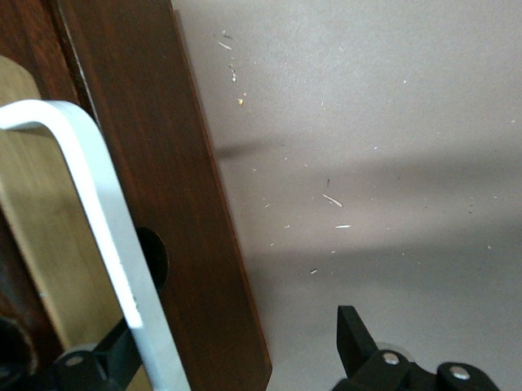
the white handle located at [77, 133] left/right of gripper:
left
